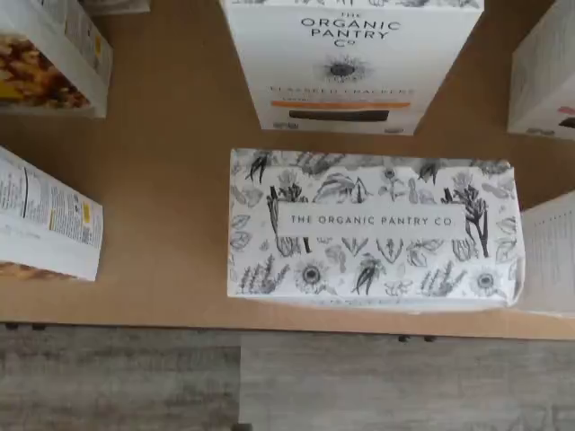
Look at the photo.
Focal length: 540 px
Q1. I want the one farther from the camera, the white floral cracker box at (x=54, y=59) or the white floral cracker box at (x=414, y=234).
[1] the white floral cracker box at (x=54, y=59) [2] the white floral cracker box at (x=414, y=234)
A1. [1]

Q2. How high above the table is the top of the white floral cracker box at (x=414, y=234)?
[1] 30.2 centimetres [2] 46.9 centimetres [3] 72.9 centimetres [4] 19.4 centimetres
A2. [4]

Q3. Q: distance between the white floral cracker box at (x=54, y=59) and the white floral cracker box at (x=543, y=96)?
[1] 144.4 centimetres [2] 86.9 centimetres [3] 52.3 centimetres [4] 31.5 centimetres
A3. [4]

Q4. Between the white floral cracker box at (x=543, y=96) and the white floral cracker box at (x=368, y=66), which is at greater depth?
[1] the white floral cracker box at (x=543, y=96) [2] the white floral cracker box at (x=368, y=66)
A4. [1]

